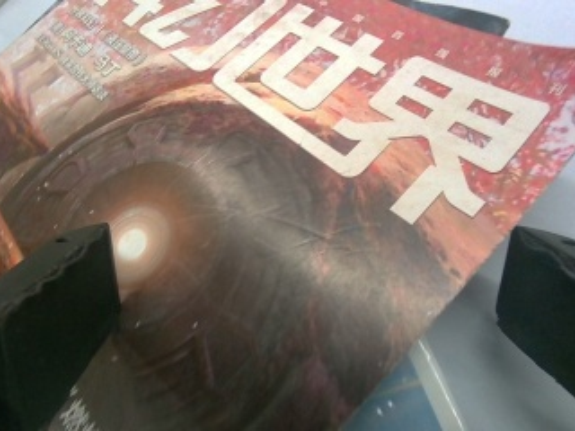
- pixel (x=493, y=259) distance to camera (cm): 11.0
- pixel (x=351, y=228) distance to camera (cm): 8.5
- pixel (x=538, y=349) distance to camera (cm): 7.6
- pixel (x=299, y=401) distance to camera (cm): 7.4
